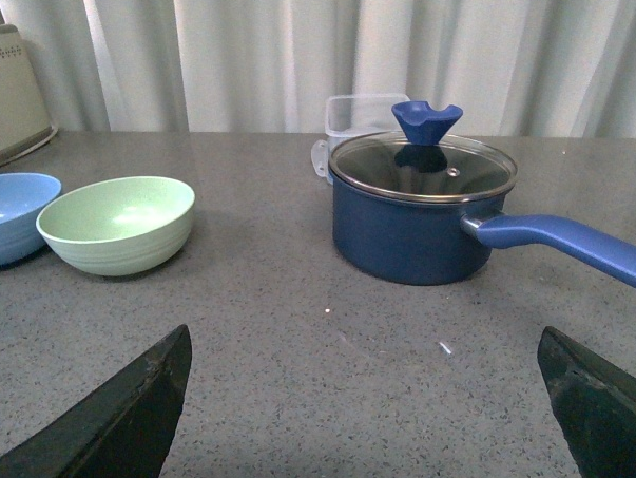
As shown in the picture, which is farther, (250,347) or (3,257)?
(3,257)

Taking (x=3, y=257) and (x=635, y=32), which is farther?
(x=635, y=32)

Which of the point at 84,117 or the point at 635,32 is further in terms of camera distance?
the point at 84,117

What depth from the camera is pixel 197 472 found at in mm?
231

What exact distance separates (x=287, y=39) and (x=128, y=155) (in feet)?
1.078

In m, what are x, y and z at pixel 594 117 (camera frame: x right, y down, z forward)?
(0.516, -0.226, 0.773)

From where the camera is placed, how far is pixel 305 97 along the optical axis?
29.60 inches

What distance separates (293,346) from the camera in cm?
31.3

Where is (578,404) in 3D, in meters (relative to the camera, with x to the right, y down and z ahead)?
(0.054, 0.034, 0.085)

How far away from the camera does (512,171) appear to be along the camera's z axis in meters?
0.364

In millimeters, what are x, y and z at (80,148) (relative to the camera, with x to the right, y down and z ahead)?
(-410, -157, 726)

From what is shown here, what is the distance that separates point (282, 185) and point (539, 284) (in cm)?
34.1

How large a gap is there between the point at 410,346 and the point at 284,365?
0.095 meters

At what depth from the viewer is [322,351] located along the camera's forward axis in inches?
12.14

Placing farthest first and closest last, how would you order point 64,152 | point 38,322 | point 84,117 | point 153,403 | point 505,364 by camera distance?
point 84,117, point 64,152, point 38,322, point 505,364, point 153,403

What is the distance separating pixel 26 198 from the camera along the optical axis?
471 millimetres

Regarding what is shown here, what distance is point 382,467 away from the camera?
23.2 centimetres

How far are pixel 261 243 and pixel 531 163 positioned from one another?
45.7 cm

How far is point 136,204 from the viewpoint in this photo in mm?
454

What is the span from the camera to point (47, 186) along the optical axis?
1.495 ft

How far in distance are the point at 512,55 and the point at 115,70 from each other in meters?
0.679

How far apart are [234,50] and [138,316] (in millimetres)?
555

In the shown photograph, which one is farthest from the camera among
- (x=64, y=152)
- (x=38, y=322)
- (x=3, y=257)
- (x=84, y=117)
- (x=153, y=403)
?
(x=84, y=117)
